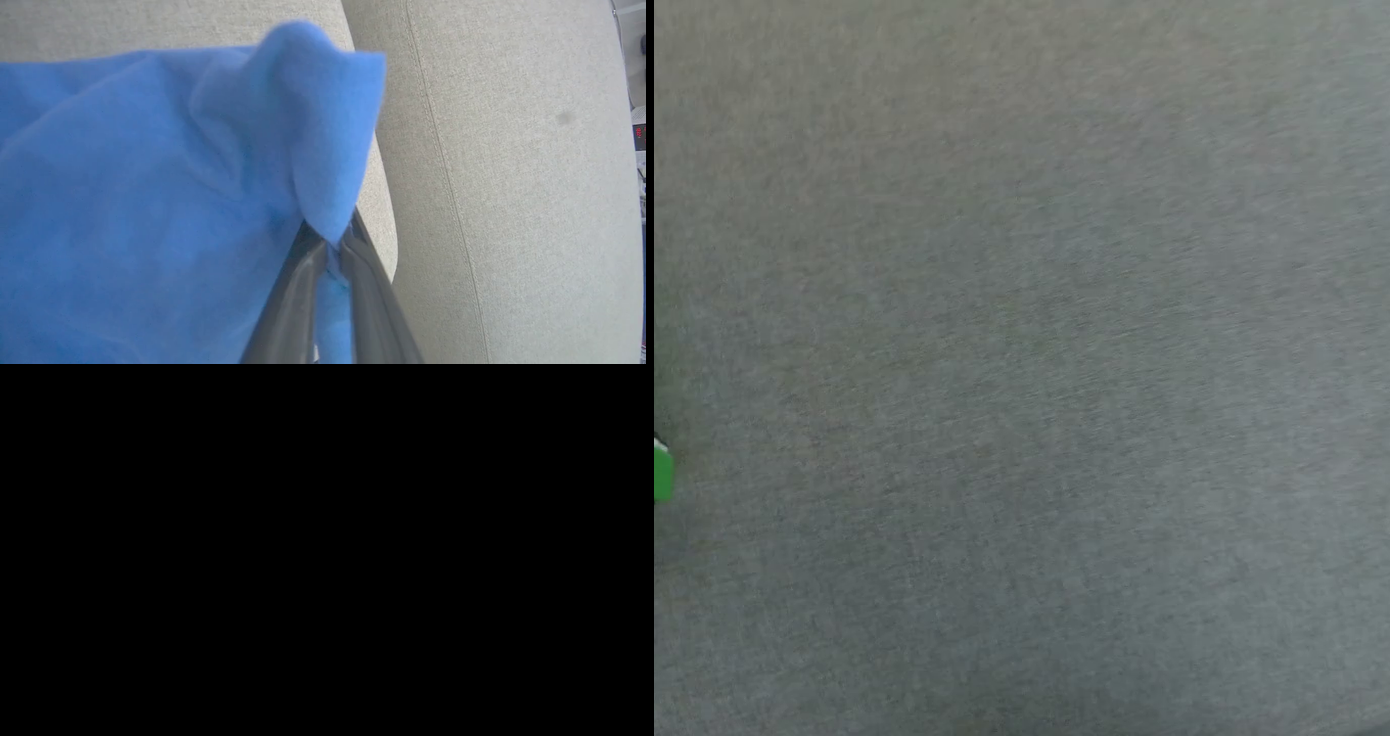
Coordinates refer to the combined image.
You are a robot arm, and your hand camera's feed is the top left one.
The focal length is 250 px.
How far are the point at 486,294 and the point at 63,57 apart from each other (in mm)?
420

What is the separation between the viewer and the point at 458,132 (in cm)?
26.6

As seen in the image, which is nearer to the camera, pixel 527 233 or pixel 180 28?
pixel 180 28

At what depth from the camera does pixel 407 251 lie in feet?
0.954

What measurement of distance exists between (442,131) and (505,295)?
0.707ft

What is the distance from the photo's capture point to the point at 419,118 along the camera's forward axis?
26.2 centimetres

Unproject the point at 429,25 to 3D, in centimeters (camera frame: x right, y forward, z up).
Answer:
(10.8, 25.1, 16.1)

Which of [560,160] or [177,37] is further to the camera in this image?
[560,160]

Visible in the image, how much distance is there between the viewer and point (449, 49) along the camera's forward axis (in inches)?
10.09

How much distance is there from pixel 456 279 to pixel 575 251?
0.164m

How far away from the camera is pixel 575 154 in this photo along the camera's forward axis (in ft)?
0.956

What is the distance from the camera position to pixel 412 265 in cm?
29.3

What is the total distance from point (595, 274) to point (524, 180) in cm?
18.9

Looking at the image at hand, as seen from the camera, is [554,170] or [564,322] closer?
[554,170]

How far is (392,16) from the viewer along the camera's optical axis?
24.4cm

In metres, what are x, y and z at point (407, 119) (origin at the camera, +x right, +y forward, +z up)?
(0.089, 0.262, 0.065)

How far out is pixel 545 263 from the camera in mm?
298

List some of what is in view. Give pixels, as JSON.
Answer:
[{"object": "bunched garment", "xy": [152, 176]}, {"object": "dark display", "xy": [639, 133]}]
